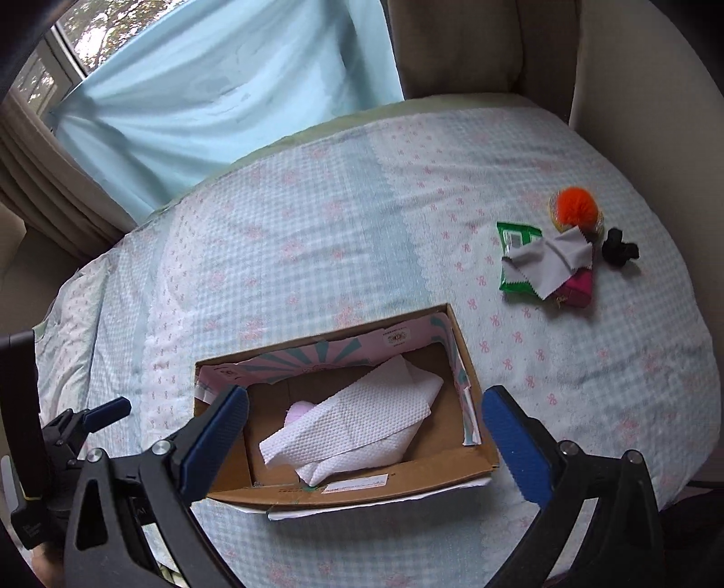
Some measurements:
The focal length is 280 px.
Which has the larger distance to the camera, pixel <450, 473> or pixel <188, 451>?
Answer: Pixel <450, 473>.
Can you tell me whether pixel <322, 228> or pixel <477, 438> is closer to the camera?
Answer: Pixel <477, 438>.
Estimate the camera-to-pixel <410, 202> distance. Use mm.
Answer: 452 mm.
